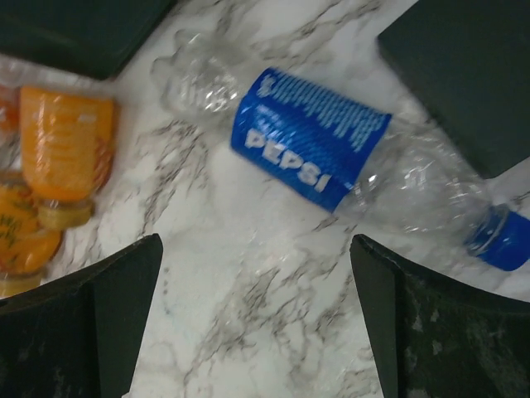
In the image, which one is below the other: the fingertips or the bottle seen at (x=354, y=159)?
The fingertips

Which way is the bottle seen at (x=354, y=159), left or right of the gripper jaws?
Right

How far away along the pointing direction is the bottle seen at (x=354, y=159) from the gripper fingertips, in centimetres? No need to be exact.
5 cm

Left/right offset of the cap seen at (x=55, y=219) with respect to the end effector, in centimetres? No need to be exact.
17 cm to the left

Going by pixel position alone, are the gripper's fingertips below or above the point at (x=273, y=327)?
Above

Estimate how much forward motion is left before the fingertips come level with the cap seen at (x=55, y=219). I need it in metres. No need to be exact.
0.08 m

